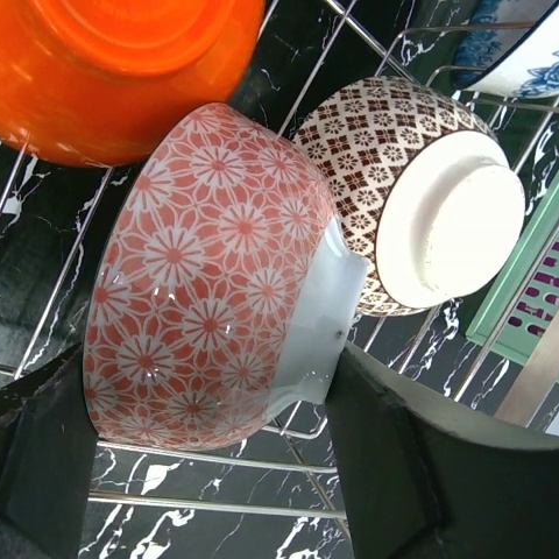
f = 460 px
How far does the orange bowl at (87,82) sit to either side of the jaws, in millimeters?
Answer: left 30
What's the left-right separation from the fingertips to the blue-and-white bowl at (539,61), in millimeters?
Answer: right 115
Tell me the along-axis distance from the gripper's tips to the orange bowl at (87,82). Answer in millimeters.
Answer: 26
how far do the fingers have to go forward to get to the blue-and-white bowl at (539,61)
Answer in millimeters.
Answer: 80
Could you work out how far sideways the hand must move to line up with the red flower-patterned bowl at (230,282), in millimeters?
Answer: right 4
How far back from the lens is the red flower-patterned bowl at (230,282), in millimeters?
Answer: 104
